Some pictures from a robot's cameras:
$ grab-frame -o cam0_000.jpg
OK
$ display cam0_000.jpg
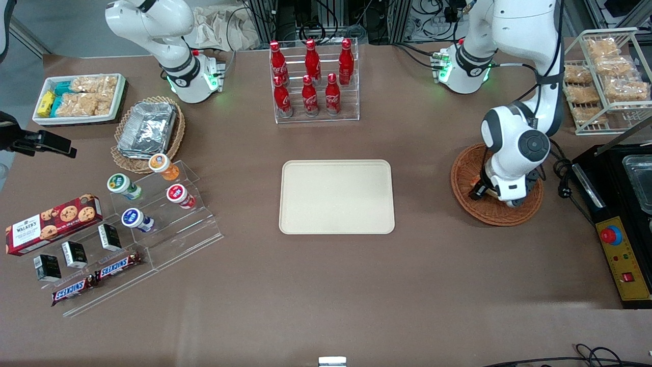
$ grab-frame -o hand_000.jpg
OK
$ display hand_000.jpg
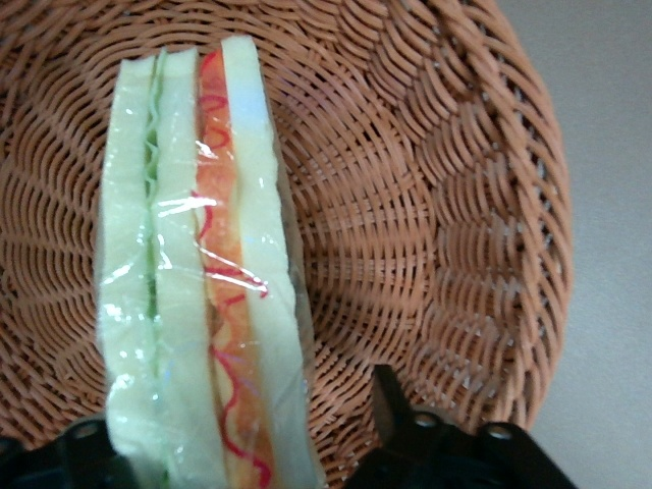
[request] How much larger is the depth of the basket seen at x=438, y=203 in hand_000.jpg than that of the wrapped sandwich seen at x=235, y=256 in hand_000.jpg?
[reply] 6.5 centimeters.
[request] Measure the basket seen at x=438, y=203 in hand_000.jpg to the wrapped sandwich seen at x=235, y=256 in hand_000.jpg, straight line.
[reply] Around 9.8 centimeters.
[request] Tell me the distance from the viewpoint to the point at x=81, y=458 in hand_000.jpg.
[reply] About 9.4 centimeters from the camera.
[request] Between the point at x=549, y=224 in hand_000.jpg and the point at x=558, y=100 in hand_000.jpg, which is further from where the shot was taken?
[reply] The point at x=558, y=100 in hand_000.jpg, it's more distant.
